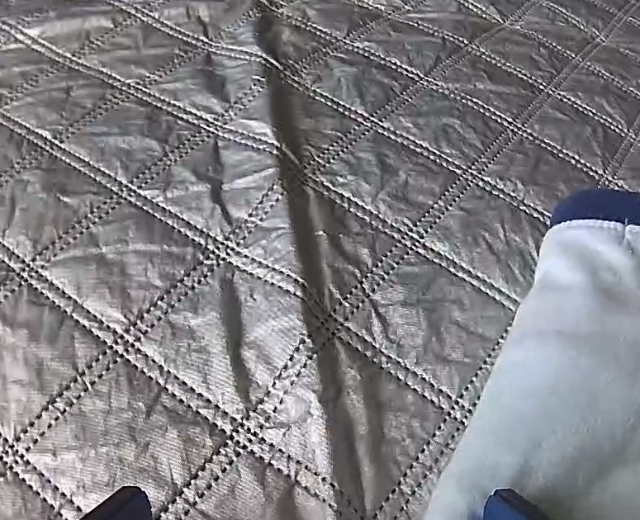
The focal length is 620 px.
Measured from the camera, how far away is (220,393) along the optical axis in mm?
185

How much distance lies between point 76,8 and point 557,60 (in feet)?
0.92

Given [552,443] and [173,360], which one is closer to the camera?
[552,443]

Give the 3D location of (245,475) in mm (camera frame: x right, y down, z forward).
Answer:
(-21, 61, 168)

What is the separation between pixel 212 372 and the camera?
7.42 inches

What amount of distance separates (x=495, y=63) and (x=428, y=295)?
173mm

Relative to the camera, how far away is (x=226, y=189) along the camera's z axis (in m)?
0.24

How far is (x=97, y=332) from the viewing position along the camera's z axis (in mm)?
194

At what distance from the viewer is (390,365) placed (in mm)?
196

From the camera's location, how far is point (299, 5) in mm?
338

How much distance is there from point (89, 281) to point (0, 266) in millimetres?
38

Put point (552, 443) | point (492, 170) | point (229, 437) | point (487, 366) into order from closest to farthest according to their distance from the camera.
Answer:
1. point (552, 443)
2. point (229, 437)
3. point (487, 366)
4. point (492, 170)

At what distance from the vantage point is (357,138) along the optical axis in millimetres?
266

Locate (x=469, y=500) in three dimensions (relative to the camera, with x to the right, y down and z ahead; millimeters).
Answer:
(39, 60, 146)

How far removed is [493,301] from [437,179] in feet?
0.20

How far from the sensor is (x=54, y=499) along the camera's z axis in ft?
0.51

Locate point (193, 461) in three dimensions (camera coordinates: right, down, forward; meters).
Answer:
(-0.037, 0.057, 0.169)

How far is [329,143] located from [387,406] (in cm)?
12.2

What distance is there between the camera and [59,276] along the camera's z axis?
0.676 feet

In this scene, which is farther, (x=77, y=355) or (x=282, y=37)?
(x=282, y=37)

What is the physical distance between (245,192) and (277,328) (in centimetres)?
6.3

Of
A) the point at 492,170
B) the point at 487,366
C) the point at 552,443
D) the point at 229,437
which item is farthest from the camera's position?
the point at 492,170

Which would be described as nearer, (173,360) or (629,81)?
(173,360)
